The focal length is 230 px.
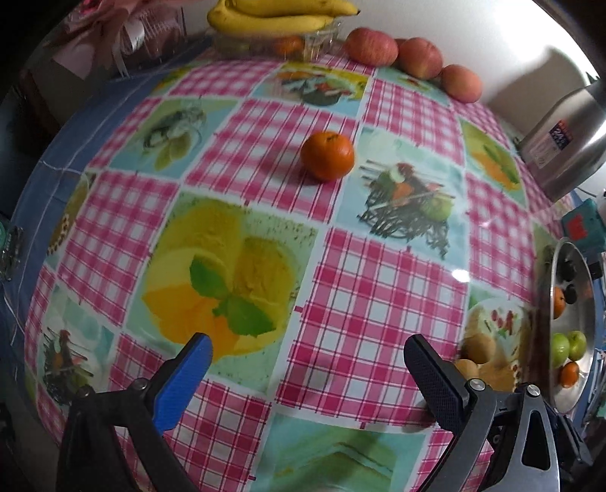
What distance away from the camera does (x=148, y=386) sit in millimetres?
60

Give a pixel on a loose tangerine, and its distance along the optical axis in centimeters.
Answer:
(327, 155), 14.6 centimeters

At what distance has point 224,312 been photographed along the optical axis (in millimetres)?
140

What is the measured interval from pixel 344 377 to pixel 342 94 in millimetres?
273

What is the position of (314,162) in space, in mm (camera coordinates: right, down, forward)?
(5, -73, 151)

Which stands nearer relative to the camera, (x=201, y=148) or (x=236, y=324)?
(x=236, y=324)

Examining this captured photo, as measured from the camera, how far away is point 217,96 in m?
0.197

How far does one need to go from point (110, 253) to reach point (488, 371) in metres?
0.335

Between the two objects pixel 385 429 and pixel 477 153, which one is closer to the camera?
pixel 385 429

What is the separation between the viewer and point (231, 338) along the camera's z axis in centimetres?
13.6

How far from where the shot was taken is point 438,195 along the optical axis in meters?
0.179

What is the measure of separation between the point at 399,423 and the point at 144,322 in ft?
0.634

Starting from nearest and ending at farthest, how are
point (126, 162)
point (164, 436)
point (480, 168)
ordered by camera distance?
point (164, 436)
point (126, 162)
point (480, 168)

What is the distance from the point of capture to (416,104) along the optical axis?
8.49 inches

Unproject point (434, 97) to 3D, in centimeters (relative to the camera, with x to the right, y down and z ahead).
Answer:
(18.4, -24.4, 23.2)

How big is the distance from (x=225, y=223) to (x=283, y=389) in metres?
0.118

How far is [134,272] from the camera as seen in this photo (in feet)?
0.464

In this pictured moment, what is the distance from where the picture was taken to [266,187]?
167 mm
